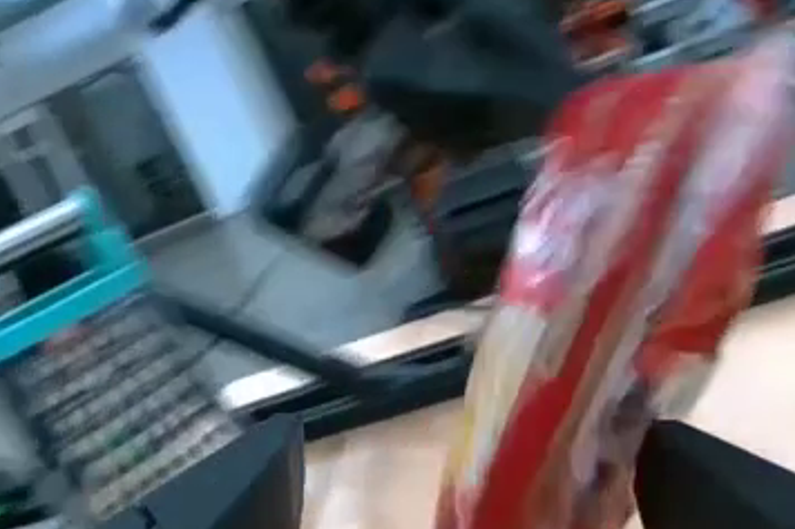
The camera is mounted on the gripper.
What's the horizontal offset of the red popcorn packet from the tool tip in this view?
A. right by 2 cm B. left by 2 cm
A.
Would you say the end effector should go up or down, in its camera view, to point directly at the red popcorn packet?
A. down B. up
B.
